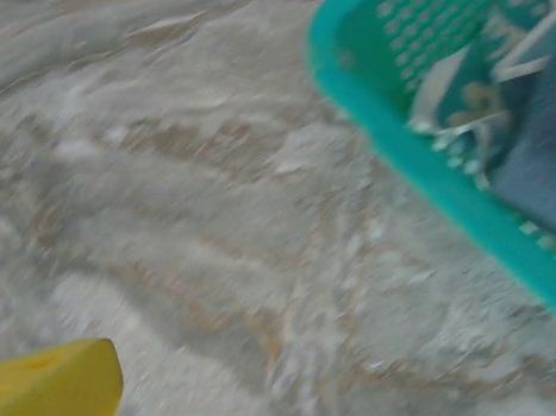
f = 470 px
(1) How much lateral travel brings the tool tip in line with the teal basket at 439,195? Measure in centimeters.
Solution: In the left-right direction, the teal basket at 439,195 is displaced from the claw by 3.7 centimeters right.
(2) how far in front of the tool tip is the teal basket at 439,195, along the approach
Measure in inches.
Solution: Counting only the direction the gripper points, the teal basket at 439,195 is ahead of the jaw tips by 3.8 inches.
